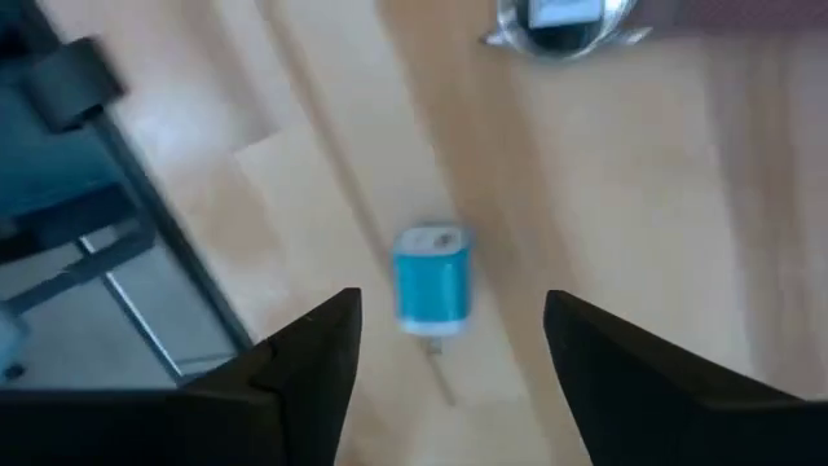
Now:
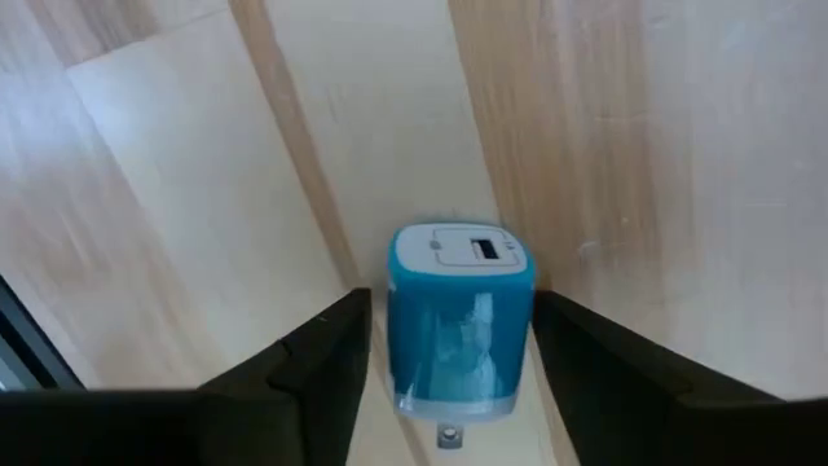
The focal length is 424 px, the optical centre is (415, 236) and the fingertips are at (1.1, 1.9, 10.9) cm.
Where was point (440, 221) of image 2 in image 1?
[425, 224]
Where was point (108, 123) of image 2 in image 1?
[254, 179]
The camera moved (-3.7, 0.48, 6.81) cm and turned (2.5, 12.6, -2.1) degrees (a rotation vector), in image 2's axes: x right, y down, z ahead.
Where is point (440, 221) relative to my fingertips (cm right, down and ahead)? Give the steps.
In image 1: (425, 224)
Lens distortion: small
With the camera's turn undone = (425, 224) rotated by (-2.5, -12.6, 2.1) degrees = (331, 241)
Disparity in x = 331 - 440 = -109 px
Pixels from centre = 331 - 415 = -84 px
Depth = (focal length * move right - pixels from centre * move ahead) / disparity = (424 * (-3.7) - (-84) * 6.81) / (-109) = (-1568.8 - (-572.04)) / (-109) = -996.76 / (-109) = 9.1 cm
Right of the camera = (x - centre x) * depth / focal length = (440 - 415) * 9.1 / 424 = 0.5 cm
Down from the camera = (y - centre y) * depth / focal length = (221 - 236) * 9.1 / 424 = -0.3 cm
Offset = (right, down, depth) - fingertips = (0.5, -0.3, 9.1) - (1.1, 1.9, 10.9) = (-0.6, -2.2, -1.8) cm
Between the fingers? no
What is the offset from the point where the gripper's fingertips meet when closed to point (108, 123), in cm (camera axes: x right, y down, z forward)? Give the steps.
In image 1: (254, 179)
Lens distortion: small
With the camera's turn undone = (254, 179) rotated by (-2.5, -12.6, 2.1) degrees = (139, 184)
Disparity in y = 184 - 123 = 61 px
Pixels from centre = 184 - 236 = -52 px
Depth = (focal length * move down - pixels from centre * move ahead) / disparity = (424 * 0.48 - (-52) * 6.81) / 61 = (203.52 - (-354.12)) / 61 = 557.64 / 61 = 9.1 cm
Right of the camera = (x - centre x) * depth / focal length = (108 - 415) * 9.1 / 424 = -6.6 cm
Down from the camera = (y - centre y) * depth / focal length = (123 - 236) * 9.1 / 424 = -2.4 cm
Offset = (right, down, depth) - fingertips = (-6.6, -2.4, 9.1) - (1.1, 1.9, 10.9) = (-7.7, -4.3, -1.8) cm
Between the fingers? no
